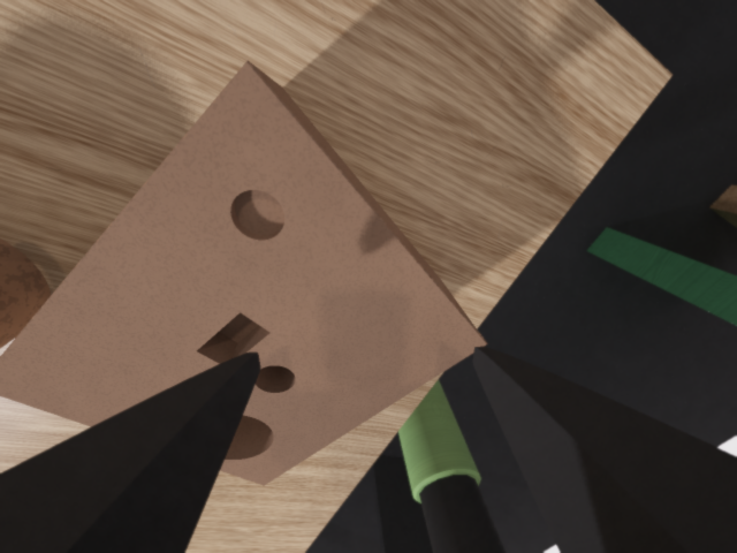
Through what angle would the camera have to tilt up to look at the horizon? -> 59°
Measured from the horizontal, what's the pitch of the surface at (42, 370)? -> 0°
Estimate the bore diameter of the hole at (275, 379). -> 2.1 cm
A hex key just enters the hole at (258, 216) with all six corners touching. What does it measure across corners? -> 1.9 cm
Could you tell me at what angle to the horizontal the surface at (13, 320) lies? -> 88°
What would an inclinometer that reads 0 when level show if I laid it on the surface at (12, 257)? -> 88°
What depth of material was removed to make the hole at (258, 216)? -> 0.5 cm
